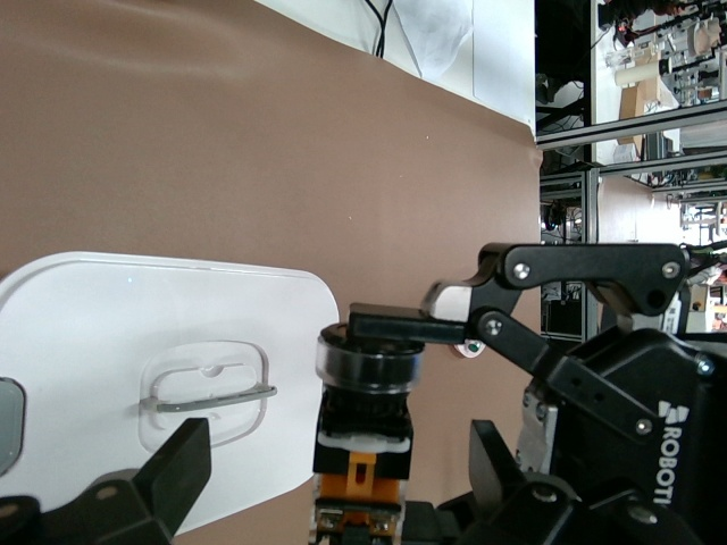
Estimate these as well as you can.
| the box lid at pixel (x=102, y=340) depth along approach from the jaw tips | 16.5 cm |
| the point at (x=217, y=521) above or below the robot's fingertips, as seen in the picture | Below |
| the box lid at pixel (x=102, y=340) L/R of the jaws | Left |
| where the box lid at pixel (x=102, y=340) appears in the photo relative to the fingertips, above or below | Above |
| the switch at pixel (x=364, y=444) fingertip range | 2.1 cm |
